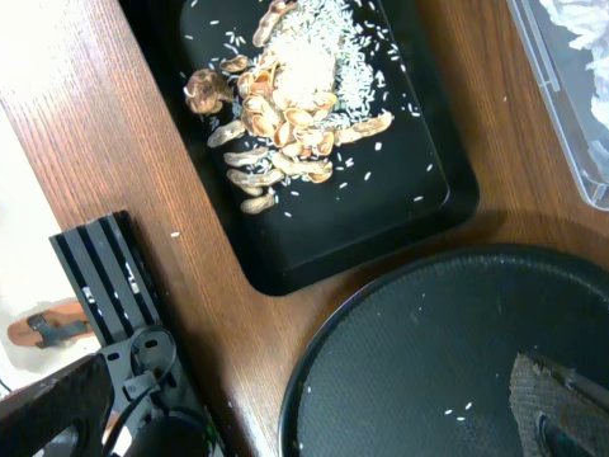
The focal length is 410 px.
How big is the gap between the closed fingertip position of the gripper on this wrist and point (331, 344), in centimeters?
27.8

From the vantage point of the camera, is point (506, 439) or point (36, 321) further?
point (36, 321)

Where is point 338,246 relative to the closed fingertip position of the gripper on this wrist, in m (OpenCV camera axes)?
(0.027, -0.018, 0.256)

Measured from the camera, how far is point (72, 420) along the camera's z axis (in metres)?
0.082

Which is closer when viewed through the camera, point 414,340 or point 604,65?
point 604,65

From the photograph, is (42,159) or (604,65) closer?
(604,65)

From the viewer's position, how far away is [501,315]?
35.3 centimetres

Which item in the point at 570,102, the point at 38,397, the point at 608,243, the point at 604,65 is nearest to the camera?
the point at 38,397

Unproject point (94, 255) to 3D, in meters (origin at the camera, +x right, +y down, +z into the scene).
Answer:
(-0.172, 0.022, 0.341)

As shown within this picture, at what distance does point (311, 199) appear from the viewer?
346 millimetres

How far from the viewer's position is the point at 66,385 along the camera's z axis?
0.261ft

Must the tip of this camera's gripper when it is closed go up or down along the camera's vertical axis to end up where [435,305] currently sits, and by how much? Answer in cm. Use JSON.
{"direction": "down", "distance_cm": 3.2}

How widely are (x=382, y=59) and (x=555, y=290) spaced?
24.4 cm

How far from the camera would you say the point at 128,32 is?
330 mm

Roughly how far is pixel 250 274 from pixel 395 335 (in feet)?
0.454

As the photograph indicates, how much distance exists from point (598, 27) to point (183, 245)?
1.179 ft

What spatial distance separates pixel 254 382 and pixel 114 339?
0.414 feet

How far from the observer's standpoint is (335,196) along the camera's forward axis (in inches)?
13.59

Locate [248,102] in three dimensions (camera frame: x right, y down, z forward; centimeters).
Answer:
(-4.5, -10.1, 33.0)

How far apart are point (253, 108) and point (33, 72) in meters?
0.183

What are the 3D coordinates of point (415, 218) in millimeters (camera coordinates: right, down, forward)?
(93, -8, 345)

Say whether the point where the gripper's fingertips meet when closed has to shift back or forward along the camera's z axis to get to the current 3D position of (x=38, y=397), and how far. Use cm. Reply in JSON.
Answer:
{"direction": "back", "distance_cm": 2.3}

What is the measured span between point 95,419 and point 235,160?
10.64 inches

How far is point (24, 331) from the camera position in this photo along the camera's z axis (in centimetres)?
118.1

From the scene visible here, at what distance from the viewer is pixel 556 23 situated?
0.989 ft

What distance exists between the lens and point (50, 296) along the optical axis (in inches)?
45.91

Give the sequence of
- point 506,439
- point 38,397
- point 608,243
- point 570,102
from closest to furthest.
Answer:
point 38,397
point 570,102
point 608,243
point 506,439
